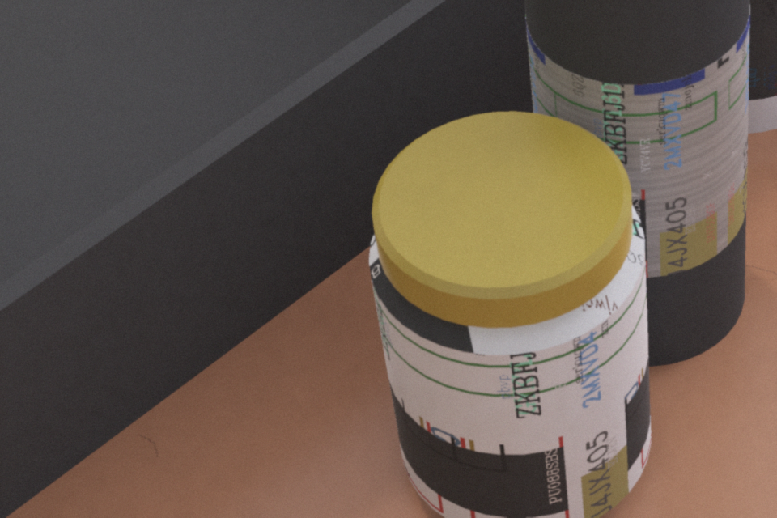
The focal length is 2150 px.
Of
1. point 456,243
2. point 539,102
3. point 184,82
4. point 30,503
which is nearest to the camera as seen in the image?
point 456,243

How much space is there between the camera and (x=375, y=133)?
2.169ft

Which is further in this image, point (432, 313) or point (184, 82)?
point (184, 82)

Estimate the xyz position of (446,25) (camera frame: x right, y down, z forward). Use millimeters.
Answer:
(18, -71, 658)

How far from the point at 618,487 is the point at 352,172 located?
134 mm

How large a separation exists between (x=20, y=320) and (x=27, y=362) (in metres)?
0.016

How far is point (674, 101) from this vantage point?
56.5cm

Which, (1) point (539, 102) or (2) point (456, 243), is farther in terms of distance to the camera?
(1) point (539, 102)

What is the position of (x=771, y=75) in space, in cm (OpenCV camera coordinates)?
(12.2, -5.9, 68.7)

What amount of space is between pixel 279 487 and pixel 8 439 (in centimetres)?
7.9

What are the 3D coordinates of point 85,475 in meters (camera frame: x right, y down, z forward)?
(-0.090, 0.064, 0.639)

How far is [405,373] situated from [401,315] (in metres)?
0.023

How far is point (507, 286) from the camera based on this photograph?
0.529 metres

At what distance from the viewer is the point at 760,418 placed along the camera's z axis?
0.625 meters

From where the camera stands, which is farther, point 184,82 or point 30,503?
point 184,82

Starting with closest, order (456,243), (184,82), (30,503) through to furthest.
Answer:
(456,243)
(30,503)
(184,82)

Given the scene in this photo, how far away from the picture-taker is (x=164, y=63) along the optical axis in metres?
0.756

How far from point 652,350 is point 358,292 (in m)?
0.097

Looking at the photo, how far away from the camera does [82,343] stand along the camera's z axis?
0.615 meters

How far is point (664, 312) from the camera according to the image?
0.625 m

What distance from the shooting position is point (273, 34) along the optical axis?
76.0 cm

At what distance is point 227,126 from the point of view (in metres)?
0.730
